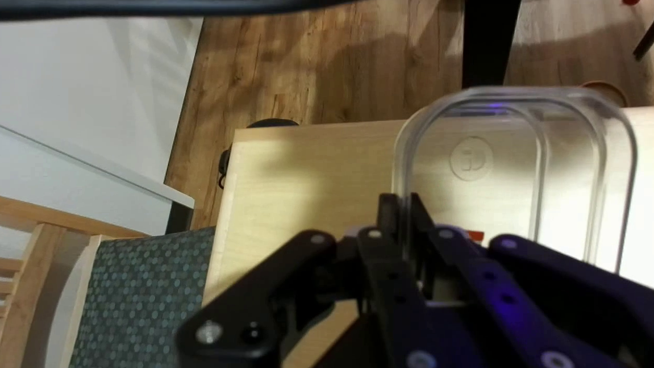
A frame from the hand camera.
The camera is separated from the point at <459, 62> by one hundred twenty-nine centimetres.
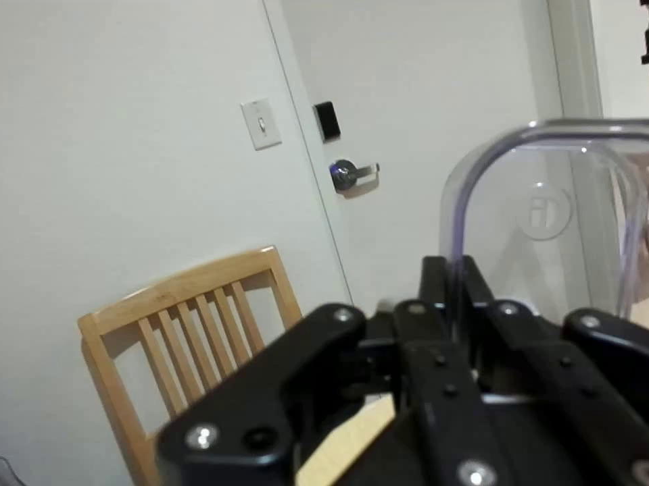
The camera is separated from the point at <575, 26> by one hundred fifty-one centimetres.
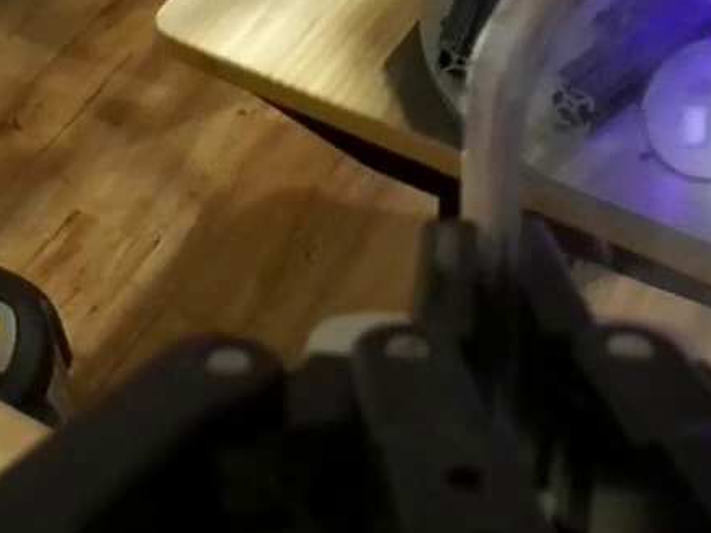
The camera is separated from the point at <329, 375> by thirteen centimetres.
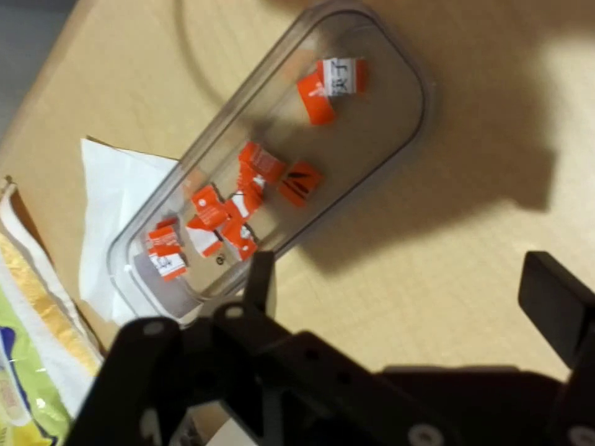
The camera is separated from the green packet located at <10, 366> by forty-six centimetres.
